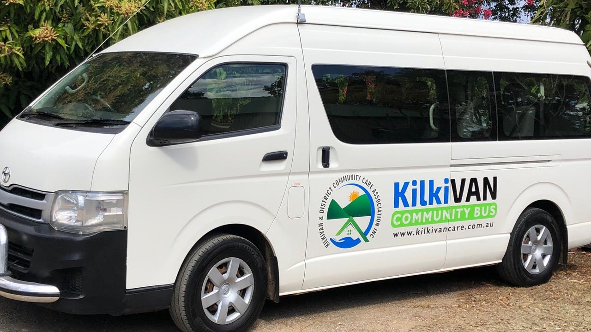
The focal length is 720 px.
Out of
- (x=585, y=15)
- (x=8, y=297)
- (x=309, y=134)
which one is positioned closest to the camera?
(x=8, y=297)

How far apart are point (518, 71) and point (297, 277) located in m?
3.08

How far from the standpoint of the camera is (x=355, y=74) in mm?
5805

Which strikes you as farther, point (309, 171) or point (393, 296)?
point (393, 296)

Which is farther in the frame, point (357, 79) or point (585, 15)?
point (585, 15)

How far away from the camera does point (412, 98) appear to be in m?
6.15

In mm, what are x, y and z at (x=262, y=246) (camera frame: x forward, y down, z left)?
(5438, 610, 248)

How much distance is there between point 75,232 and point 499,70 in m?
4.18

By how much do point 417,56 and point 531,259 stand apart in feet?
8.00

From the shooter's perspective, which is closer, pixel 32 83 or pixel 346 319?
pixel 346 319

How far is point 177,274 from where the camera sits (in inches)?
192

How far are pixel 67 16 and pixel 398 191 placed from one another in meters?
3.43

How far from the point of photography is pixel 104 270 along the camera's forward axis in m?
4.55

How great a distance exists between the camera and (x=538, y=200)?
22.8ft

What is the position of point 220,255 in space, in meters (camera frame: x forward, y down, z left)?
(5.06, 0.63, 0.52)

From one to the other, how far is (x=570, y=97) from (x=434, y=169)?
2161mm

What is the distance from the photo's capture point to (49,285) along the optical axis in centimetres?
452

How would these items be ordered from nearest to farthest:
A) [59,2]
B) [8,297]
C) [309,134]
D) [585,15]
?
[8,297] < [309,134] < [59,2] < [585,15]

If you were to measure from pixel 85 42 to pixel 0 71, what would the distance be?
0.80m

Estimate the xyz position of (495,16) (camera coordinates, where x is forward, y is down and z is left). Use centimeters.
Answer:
(1231, -255, -341)

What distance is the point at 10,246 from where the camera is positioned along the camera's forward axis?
15.6 ft

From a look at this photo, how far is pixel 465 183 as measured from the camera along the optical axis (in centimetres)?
636

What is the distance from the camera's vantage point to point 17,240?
4.65 meters
